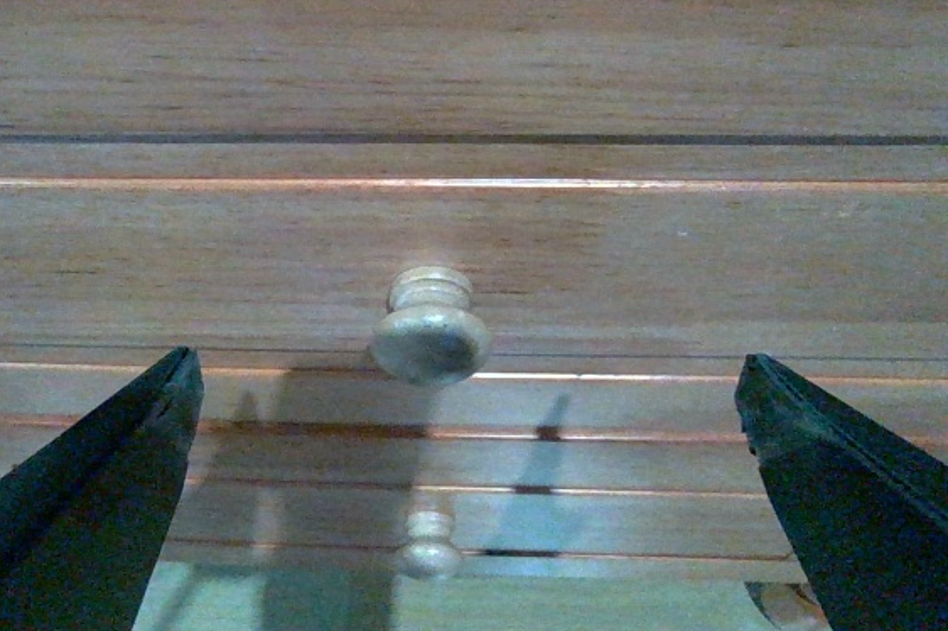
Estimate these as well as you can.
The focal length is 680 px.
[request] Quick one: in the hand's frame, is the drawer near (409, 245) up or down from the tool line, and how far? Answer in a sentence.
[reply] It's 0.009 m up.
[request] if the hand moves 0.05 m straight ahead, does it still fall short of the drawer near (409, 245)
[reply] no
